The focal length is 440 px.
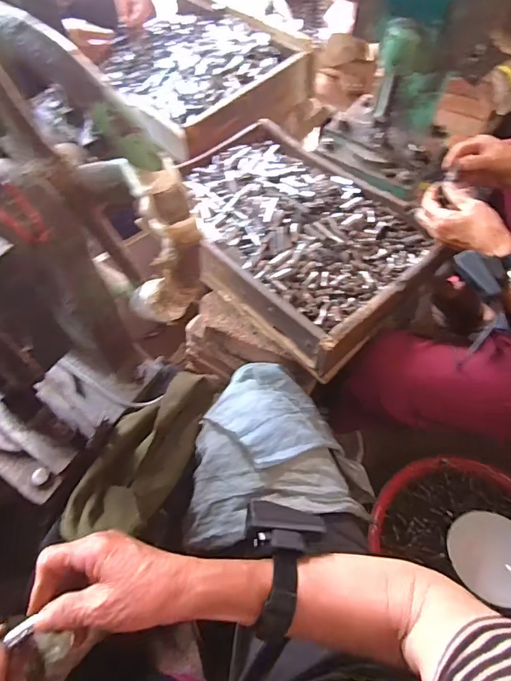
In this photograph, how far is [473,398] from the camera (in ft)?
1.969

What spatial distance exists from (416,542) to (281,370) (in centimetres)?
42.3

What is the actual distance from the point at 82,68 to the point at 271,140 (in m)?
0.581

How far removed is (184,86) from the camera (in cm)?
93.9

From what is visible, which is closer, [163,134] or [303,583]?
[303,583]

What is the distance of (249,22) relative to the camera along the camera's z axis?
98.4 centimetres

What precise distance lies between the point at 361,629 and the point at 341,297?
40.4 centimetres

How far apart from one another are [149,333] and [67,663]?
2.483 feet

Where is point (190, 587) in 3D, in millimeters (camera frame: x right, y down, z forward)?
(-50, 189, 356)

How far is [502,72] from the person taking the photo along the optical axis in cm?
109.7

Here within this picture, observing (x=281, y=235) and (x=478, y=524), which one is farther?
(x=478, y=524)

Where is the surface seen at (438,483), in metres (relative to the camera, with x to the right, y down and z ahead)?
(0.352, 0.272, 0.868)

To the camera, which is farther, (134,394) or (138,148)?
(134,394)

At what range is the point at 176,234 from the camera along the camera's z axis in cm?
39.1

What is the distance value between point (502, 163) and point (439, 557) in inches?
26.00

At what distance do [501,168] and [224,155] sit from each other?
18.36 inches

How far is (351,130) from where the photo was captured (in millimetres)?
844

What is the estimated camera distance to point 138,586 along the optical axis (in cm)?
34.4

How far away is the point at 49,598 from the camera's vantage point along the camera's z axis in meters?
0.360

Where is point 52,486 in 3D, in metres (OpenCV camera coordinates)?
(-0.248, 0.176, 0.554)

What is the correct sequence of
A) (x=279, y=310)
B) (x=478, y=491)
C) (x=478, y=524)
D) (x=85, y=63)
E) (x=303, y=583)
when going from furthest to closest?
(x=478, y=491) → (x=478, y=524) → (x=279, y=310) → (x=303, y=583) → (x=85, y=63)

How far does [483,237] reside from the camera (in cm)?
57.8

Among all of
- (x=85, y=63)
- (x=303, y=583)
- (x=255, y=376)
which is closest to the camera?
(x=85, y=63)
